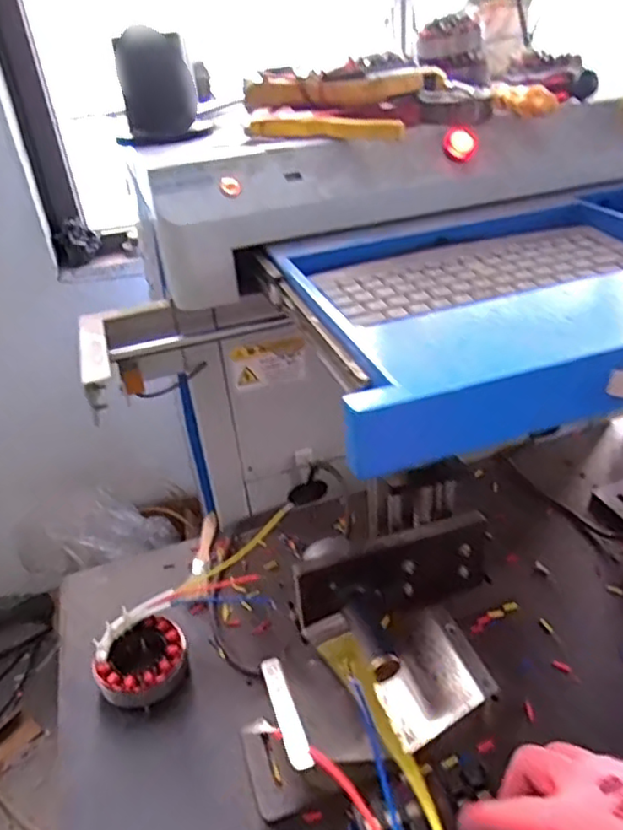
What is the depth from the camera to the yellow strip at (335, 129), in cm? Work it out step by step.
Edges: (246, 126), (404, 129)
Actual span parallel to the image plane: about 15.1 cm
Apparent span = sqrt((404 - 246)^2 + (129 - 126)^2) = 158 px
Focal length: about 640 px
Depth = focal length * actual span / apparent span = 640 * 15.1 / 158 = 61.2 cm
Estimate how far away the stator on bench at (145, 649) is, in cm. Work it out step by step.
Edges: (146, 600), (146, 709)
Actual span parallel to the image plane: about 10.8 cm
Apparent span = 709 - 600 = 109 px
Depth = focal length * actual span / apparent span = 640 * 10.8 / 109 = 63.4 cm
